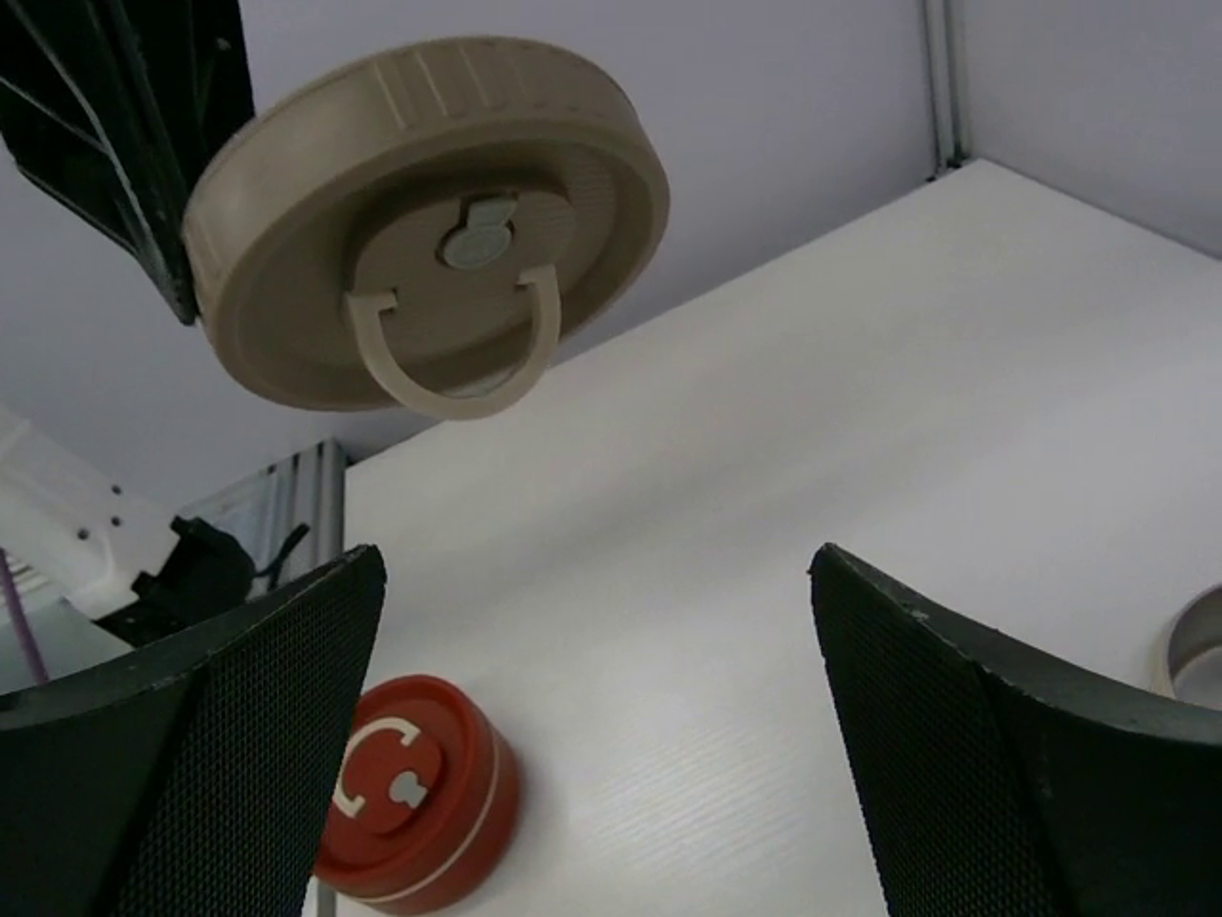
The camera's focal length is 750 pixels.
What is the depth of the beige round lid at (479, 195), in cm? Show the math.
Actual span ≈ 10.4 cm
Edges: (214, 349), (631, 109)
Span in the image = √((631 − 214)² + (349 − 109)²) = 481 px
Depth = focal length × actual span / span in the image = 750 × 10.4 / 481 = 16.2 cm
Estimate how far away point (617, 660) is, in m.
0.473
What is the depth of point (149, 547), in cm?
45.9
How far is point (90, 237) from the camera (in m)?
0.630
